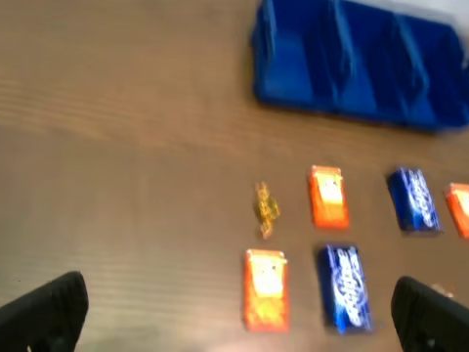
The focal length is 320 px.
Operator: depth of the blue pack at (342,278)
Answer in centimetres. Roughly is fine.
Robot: About 30 cm.
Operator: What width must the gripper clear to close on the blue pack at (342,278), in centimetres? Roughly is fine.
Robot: About 4 cm.
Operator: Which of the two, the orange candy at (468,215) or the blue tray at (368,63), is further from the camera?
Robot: The blue tray.
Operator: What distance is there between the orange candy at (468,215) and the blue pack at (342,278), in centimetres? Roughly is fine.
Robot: About 21 cm.
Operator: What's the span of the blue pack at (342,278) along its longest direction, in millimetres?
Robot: About 77 mm.
